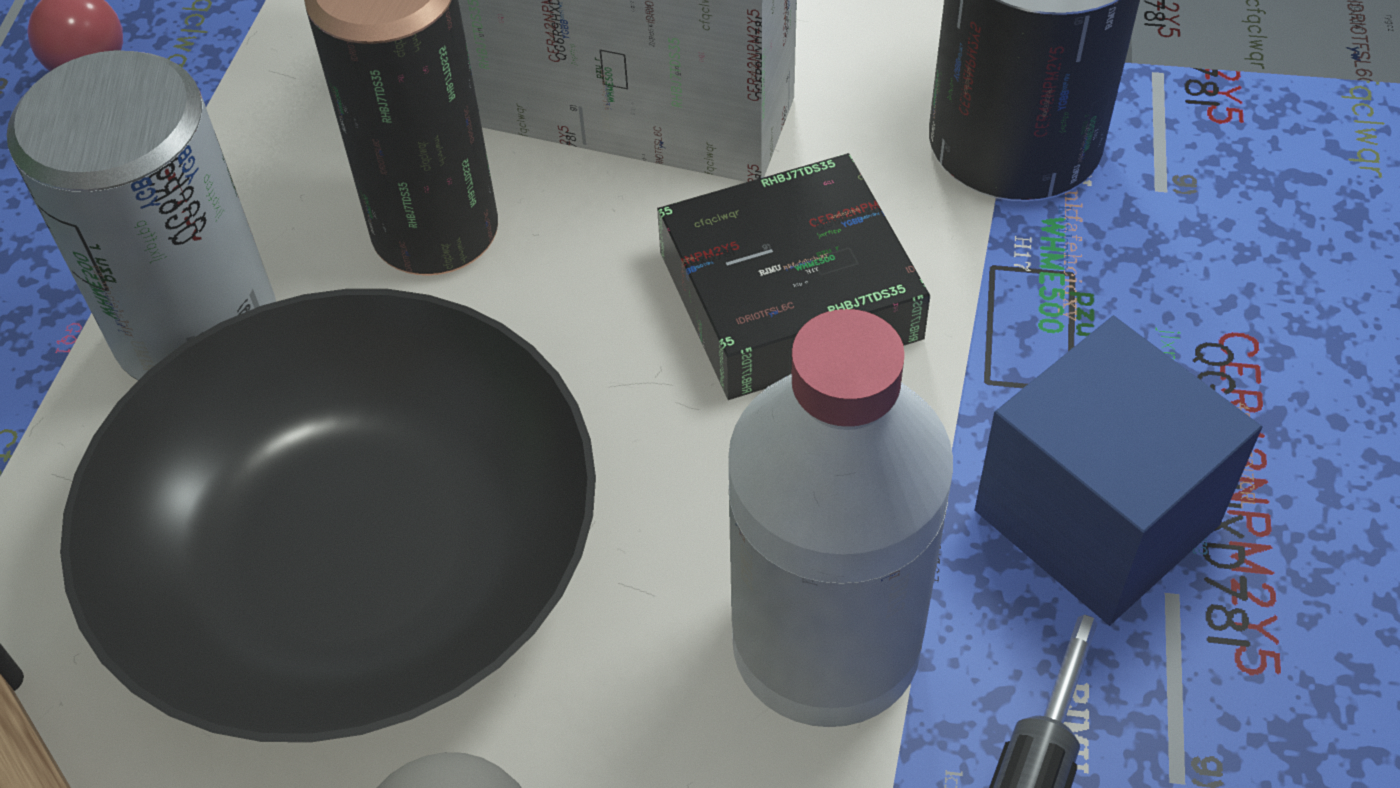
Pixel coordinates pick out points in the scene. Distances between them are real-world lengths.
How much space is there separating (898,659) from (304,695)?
0.653 feet

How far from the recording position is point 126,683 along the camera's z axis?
0.54 meters

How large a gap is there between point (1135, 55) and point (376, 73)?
1275 millimetres

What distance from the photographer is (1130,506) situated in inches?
21.32

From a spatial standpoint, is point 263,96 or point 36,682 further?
point 263,96

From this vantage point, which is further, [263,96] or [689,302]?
[263,96]

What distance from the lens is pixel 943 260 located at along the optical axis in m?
0.69

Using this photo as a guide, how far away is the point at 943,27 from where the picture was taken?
665 mm

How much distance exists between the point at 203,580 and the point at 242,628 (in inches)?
0.99

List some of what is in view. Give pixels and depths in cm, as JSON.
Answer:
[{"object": "block", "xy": [1112, 467], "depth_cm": 55.0}, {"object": "ball", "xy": [72, 30], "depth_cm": 73.0}]

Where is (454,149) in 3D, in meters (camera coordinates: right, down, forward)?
(-0.092, -0.092, 0.634)

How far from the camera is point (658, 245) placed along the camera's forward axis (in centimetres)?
69.3

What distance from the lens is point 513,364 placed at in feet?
2.04

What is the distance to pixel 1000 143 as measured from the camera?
67.3 cm

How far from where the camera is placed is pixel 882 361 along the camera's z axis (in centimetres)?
45.0

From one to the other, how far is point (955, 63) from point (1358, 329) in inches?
7.45

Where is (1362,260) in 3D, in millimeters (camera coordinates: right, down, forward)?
(268, -54, 681)

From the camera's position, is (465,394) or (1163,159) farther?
(1163,159)
